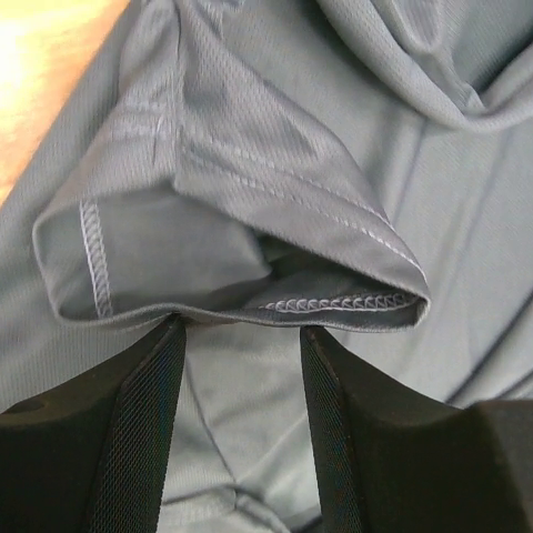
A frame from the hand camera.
Robot, how far forward along the approach axis is the grey cloth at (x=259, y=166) from your fingertips?

approx. 20 millimeters

